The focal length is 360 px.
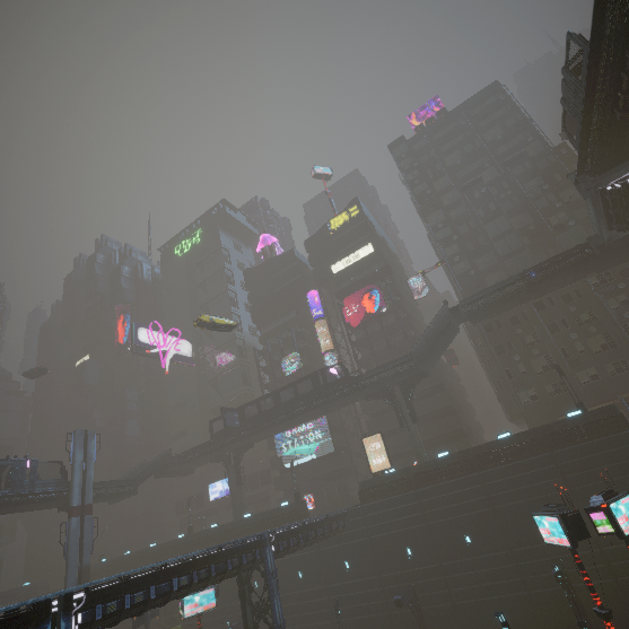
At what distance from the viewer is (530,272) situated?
33734mm

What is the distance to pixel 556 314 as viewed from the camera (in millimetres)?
39838

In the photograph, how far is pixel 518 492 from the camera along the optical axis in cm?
2867

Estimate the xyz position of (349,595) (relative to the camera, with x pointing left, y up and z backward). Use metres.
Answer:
(-3.34, -26.74, -33.11)

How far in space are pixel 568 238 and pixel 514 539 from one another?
33.1 m

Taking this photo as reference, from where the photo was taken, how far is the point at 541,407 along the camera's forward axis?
3782cm

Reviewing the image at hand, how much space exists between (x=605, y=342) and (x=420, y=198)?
1191 inches

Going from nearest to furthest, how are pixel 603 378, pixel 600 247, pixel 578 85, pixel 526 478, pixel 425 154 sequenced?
pixel 578 85
pixel 526 478
pixel 600 247
pixel 603 378
pixel 425 154

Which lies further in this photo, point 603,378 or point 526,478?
point 603,378

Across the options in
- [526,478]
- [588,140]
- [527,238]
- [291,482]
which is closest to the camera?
[588,140]

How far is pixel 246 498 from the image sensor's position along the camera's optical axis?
6047cm

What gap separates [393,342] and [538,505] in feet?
88.9

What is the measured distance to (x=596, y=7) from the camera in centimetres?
1754

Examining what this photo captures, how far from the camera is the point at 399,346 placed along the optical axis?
50.6 metres

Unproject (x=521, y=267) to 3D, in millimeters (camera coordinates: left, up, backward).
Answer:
(-25149, 5663, -43426)

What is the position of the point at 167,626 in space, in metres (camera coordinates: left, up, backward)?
(17.85, -38.07, -43.06)

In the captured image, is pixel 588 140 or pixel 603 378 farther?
pixel 603 378

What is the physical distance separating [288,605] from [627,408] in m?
39.7

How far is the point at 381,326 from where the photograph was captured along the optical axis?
50.2 m

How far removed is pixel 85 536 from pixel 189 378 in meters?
41.6

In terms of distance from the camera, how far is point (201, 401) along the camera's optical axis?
73247mm

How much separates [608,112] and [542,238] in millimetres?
24660

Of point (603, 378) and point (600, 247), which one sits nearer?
point (600, 247)
